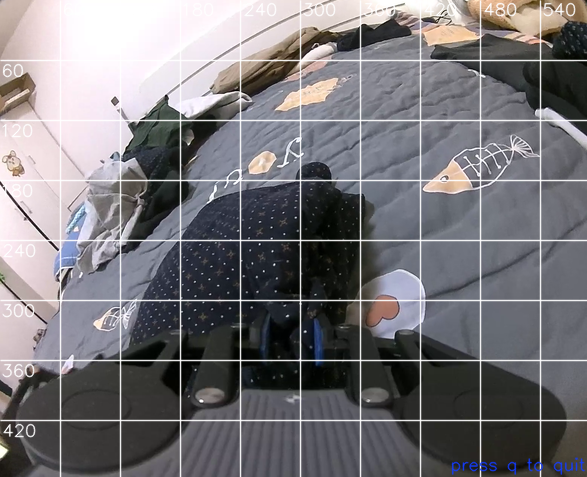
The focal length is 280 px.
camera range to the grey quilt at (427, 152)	28 centimetres
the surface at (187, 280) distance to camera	18 centimetres
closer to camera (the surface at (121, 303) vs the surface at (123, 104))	the surface at (121, 303)
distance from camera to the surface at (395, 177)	28 centimetres
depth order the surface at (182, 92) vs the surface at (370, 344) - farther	the surface at (182, 92)
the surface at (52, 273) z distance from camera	151 centimetres
